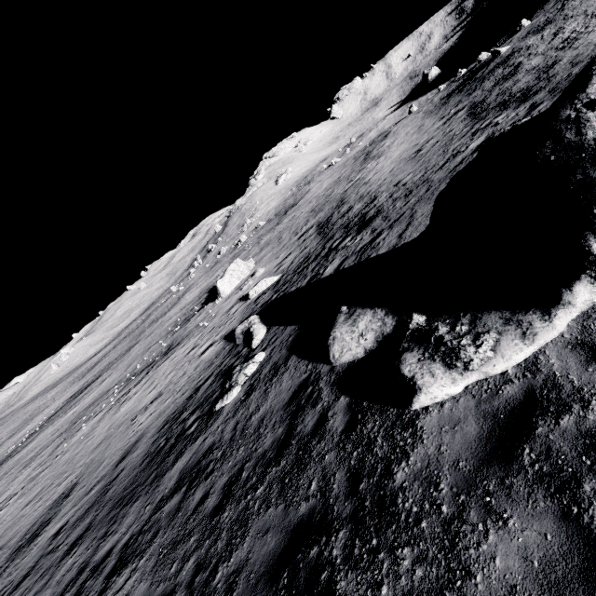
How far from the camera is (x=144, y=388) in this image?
23188mm

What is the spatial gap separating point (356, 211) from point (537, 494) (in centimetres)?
2349

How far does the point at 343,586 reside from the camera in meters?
4.08

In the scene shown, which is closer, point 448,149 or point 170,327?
point 448,149

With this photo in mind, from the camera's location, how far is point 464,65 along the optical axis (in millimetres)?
63781

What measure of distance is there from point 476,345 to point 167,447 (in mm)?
12490

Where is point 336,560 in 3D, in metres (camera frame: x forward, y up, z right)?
(4.41, -3.88, 0.57)

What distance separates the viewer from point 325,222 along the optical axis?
3053 cm

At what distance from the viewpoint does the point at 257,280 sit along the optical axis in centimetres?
2866

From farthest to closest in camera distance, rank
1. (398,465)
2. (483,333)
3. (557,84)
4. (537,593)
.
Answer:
(557,84) → (483,333) → (398,465) → (537,593)

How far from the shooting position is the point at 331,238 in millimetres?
22891

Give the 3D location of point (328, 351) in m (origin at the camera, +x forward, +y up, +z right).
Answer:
(9.09, -1.63, 0.92)

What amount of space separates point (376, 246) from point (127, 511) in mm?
14561

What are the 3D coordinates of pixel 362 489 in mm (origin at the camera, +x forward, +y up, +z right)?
(5004, -3213, 1087)

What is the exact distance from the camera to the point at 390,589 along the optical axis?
3.68m

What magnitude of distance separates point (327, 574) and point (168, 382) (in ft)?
62.7

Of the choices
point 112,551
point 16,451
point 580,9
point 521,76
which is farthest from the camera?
point 16,451

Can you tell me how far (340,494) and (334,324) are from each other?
517 centimetres

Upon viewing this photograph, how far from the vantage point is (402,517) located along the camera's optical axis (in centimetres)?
422

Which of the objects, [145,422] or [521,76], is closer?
[145,422]

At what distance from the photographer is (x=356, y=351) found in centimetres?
830

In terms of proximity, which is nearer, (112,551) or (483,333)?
(483,333)

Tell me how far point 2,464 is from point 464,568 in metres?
50.2
